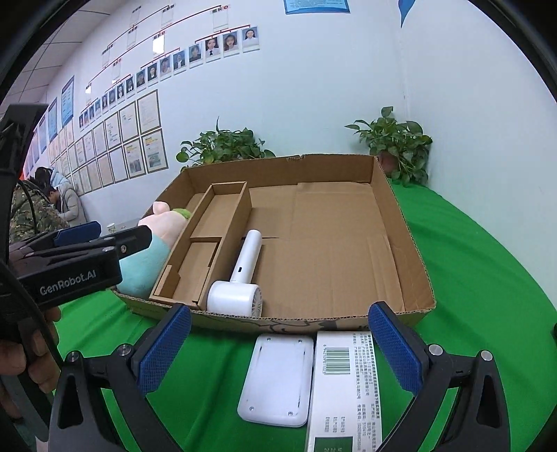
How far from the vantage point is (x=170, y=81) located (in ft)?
3.48

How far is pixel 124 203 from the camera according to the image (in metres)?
1.64

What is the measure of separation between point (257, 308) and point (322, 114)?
3.841ft

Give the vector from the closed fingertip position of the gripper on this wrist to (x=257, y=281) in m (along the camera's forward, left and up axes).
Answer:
(0.186, 0.032, -0.023)

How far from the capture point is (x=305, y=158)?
441 mm

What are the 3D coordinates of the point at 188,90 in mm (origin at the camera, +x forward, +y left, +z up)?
(1088, 605, 1018)

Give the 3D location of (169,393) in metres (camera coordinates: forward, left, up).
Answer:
(0.180, 0.129, -0.179)

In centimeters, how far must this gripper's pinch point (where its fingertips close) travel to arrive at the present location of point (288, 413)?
12.0

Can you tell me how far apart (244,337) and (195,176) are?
0.41 metres

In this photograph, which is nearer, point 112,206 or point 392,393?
point 392,393

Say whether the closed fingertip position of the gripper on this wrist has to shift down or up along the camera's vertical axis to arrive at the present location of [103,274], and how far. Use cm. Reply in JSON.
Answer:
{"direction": "up", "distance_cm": 1.9}

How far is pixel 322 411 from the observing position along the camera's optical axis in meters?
0.13

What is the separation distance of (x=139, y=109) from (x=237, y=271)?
69.07 inches

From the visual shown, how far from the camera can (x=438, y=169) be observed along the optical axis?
72.2cm

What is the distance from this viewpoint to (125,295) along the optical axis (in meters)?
0.24

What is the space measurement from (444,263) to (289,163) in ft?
1.30

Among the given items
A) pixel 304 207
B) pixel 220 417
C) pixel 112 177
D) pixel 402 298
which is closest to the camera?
pixel 220 417

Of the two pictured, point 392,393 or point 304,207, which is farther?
point 304,207

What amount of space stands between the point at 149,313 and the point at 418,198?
897 mm

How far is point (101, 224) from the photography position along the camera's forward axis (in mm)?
1852

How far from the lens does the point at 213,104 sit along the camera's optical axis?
112.3 cm

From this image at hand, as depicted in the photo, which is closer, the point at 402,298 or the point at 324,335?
the point at 324,335

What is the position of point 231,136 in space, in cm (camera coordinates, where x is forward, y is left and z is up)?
(106.3, 26.0, 57.9)

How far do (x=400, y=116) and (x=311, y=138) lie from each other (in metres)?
0.57

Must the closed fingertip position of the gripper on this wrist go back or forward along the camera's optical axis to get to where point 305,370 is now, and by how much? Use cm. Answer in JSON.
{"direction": "forward", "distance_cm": 5.7}

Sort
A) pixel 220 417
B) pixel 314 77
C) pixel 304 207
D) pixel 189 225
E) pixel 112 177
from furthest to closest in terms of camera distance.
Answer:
pixel 112 177
pixel 314 77
pixel 304 207
pixel 189 225
pixel 220 417

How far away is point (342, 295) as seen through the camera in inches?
11.05
